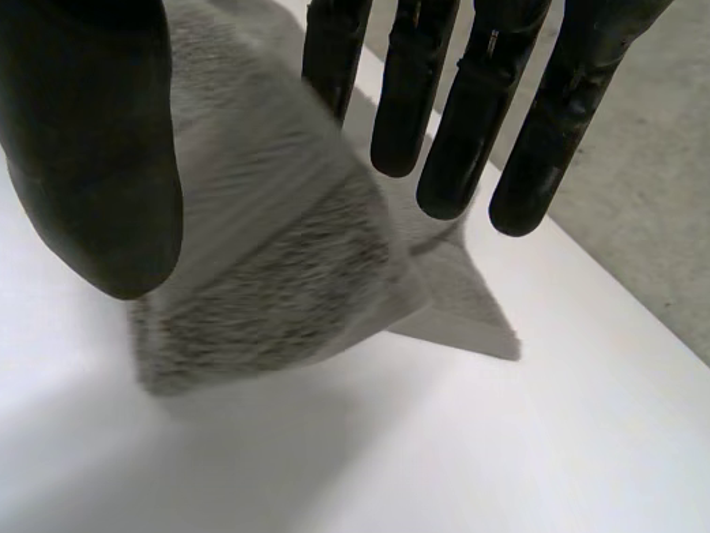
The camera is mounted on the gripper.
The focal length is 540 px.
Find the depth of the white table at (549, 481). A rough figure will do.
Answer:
roughly 28 centimeters
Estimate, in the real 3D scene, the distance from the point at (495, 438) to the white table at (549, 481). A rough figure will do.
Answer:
roughly 4 centimeters
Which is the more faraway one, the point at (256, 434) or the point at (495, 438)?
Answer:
the point at (495, 438)
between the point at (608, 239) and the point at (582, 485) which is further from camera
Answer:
the point at (608, 239)
